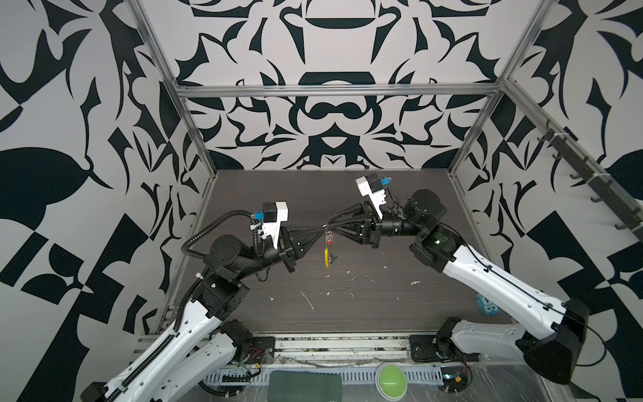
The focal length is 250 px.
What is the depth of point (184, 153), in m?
1.037
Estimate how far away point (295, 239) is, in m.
0.516
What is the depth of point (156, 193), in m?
0.870
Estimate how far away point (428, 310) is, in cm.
83.2
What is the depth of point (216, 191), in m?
1.198
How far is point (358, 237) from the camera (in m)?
0.532
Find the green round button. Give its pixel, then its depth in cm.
(390, 377), 69.2 cm
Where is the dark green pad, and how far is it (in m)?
(301, 382), 0.702 m
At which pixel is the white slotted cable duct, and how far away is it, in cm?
(420, 375), 72.0 cm
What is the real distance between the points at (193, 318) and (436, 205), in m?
0.497
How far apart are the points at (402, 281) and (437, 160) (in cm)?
64.5
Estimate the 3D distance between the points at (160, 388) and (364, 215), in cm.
51.4
